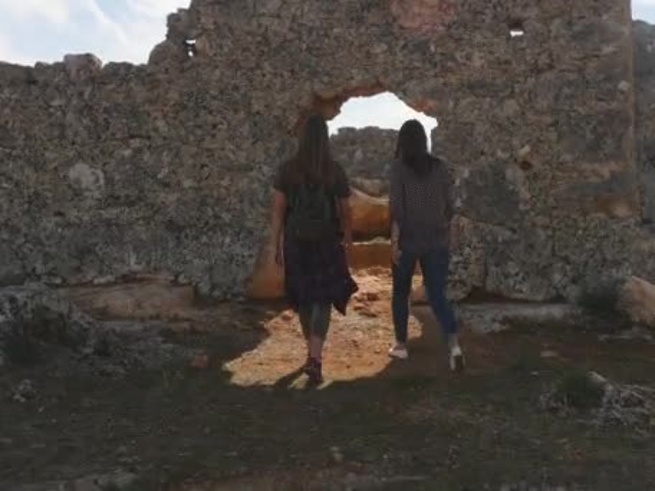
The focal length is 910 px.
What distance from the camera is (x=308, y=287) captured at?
5405 mm

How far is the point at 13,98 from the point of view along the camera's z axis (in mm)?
7792

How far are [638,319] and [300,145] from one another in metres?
2.95

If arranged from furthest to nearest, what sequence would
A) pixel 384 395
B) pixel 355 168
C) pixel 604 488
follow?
pixel 355 168 > pixel 384 395 > pixel 604 488

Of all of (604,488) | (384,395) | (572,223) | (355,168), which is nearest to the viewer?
(604,488)

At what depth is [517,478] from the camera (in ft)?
12.6

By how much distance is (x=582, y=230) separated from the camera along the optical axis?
7.03m

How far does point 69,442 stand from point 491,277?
3.77 meters

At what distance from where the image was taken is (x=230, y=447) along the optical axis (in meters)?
4.30

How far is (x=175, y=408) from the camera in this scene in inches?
195

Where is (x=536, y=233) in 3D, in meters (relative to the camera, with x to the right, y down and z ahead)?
(1.64, -0.10, 7.09)

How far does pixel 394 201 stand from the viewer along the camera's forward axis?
18.6 feet

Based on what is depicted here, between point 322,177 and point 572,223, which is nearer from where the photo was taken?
point 322,177

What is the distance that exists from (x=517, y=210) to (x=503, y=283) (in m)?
0.59

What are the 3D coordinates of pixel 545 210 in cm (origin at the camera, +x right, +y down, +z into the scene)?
(171, -28, 708)

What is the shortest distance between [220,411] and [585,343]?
2.84m

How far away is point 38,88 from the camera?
7771 millimetres

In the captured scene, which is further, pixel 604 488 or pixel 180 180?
pixel 180 180

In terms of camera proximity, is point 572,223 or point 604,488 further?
point 572,223

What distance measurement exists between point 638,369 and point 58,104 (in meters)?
5.10

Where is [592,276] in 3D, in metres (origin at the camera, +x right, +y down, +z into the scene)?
(2.05, 0.24, 6.97)

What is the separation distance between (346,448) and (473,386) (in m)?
1.27

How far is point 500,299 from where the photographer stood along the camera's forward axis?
716 cm
